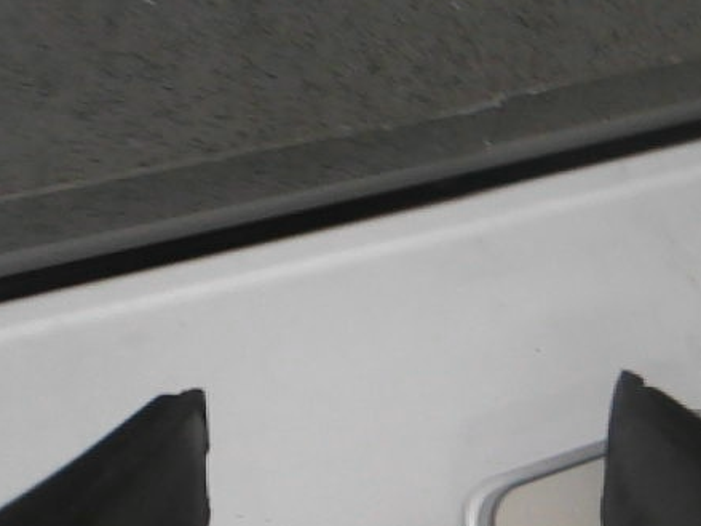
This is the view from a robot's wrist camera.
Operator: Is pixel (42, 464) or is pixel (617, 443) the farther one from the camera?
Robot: pixel (42, 464)
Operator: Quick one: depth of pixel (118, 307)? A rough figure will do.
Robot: 0.41 m
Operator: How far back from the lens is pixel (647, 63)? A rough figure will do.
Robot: 0.38 m
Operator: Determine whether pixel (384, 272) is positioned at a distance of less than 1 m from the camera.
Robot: yep
